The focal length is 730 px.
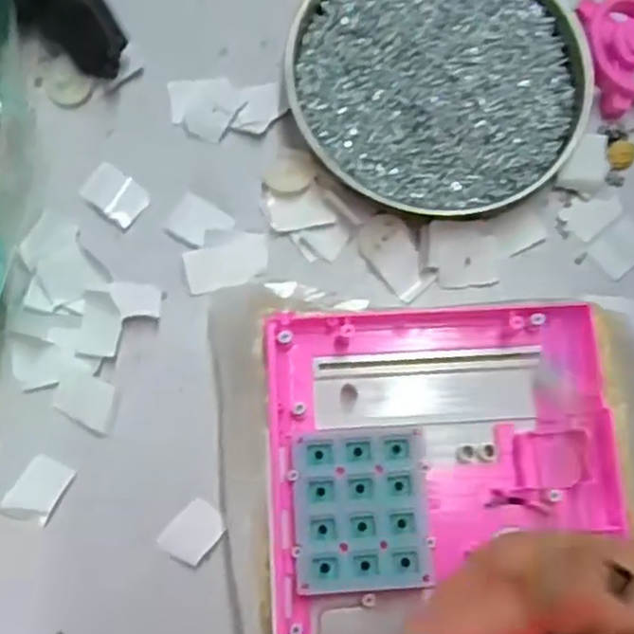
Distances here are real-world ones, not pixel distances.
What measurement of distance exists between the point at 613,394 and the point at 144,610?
21.2 centimetres

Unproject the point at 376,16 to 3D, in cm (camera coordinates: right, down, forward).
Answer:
(2.8, -14.1, 34.6)

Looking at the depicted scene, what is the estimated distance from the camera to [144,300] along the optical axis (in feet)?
1.061

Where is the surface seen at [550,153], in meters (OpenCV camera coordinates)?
(0.106, -0.074, 0.328)

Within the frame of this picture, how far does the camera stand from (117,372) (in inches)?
12.72

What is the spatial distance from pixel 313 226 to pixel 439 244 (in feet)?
0.191

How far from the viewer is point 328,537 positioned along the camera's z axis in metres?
0.270

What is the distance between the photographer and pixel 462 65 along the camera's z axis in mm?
338

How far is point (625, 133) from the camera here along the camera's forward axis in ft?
1.162

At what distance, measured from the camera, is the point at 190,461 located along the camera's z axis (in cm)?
31.5

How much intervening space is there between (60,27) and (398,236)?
6.96 inches

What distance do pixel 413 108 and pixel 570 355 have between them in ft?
0.449

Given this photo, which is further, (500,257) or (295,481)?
(500,257)

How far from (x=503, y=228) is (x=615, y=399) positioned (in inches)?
3.82

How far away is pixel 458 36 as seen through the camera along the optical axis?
341 mm

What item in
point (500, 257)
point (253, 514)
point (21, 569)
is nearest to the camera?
point (253, 514)

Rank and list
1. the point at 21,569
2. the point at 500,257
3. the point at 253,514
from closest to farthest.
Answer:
the point at 253,514 → the point at 21,569 → the point at 500,257

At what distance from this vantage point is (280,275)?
13.19 inches

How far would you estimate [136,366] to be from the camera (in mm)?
325

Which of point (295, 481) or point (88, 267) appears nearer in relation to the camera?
point (295, 481)

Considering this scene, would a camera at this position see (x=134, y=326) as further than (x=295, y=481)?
Yes

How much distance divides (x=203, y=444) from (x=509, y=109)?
202 mm

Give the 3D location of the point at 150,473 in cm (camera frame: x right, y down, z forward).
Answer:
(-7.2, 6.7, 31.4)
